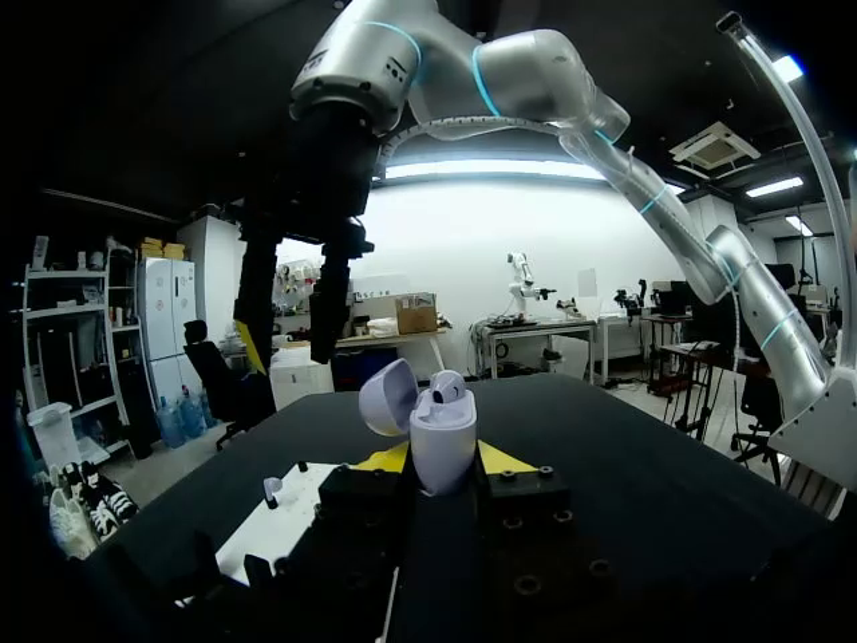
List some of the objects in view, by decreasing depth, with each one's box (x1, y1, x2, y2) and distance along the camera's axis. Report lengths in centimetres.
1. cardboard box: [395, 292, 438, 335]; 244.1 cm
2. black office chair: [185, 320, 276, 451]; 175.3 cm
3. white earbud: [430, 370, 466, 403]; 11.2 cm

